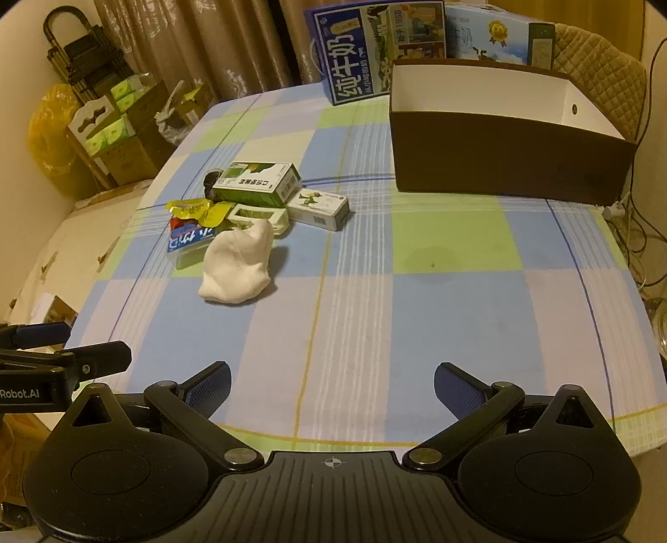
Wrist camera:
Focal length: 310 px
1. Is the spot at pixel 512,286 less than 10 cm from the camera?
no
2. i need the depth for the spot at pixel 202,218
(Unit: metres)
~0.403 m
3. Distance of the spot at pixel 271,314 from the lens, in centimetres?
~32.6 cm
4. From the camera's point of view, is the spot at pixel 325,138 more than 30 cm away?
yes
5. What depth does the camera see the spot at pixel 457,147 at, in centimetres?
~33.6 cm
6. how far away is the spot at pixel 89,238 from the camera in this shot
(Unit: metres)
~1.044 m
